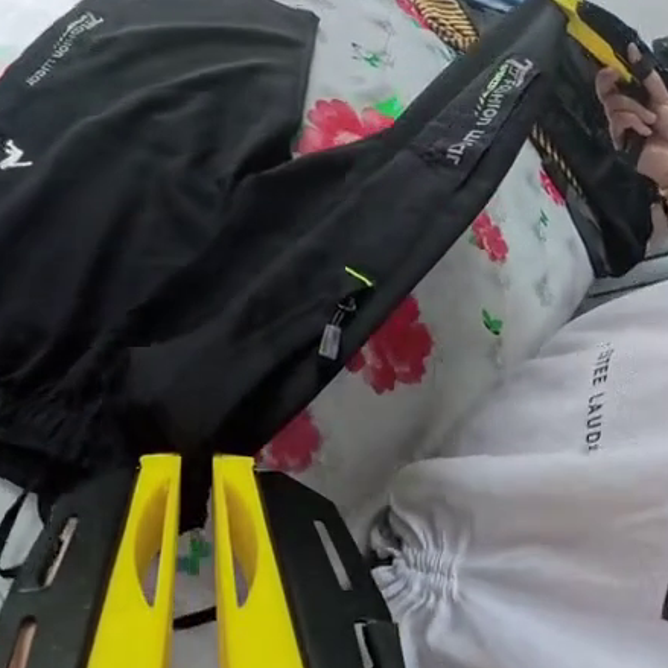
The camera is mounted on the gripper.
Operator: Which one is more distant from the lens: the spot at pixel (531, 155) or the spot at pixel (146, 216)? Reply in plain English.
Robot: The spot at pixel (531, 155), it's more distant.
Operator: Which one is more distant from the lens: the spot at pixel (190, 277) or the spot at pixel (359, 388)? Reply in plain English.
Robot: The spot at pixel (359, 388), it's more distant.
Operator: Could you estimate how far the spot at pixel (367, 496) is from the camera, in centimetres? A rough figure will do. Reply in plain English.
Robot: 37 centimeters or so.
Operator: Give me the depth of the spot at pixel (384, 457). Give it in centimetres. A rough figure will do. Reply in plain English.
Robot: About 39 centimeters.
